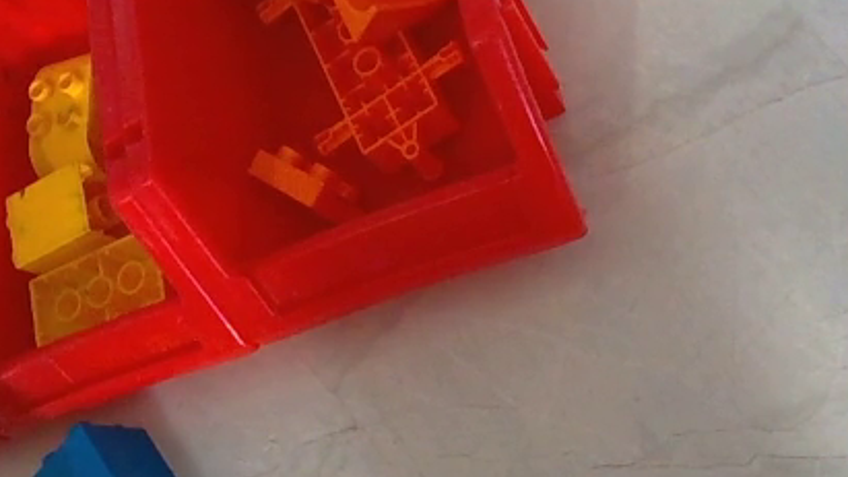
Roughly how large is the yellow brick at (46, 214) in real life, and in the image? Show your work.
True size ≈ 3.4 cm
Edge pixels: (33, 185), (69, 262)
Size in the image = √((69 - 33)² + (262 - 185)²) = 85 px
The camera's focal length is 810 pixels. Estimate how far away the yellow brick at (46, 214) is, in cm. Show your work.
Distance = focal length × true size / size in the image = 810 × 3.4 / 85 = 32.4 cm
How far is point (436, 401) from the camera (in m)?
0.283
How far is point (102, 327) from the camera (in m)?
0.274
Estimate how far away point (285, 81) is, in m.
0.305
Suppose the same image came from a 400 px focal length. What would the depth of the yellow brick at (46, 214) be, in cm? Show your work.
Distance = focal length × true size / size in the image = 400 × 3.4 / 85 = 16.0 cm
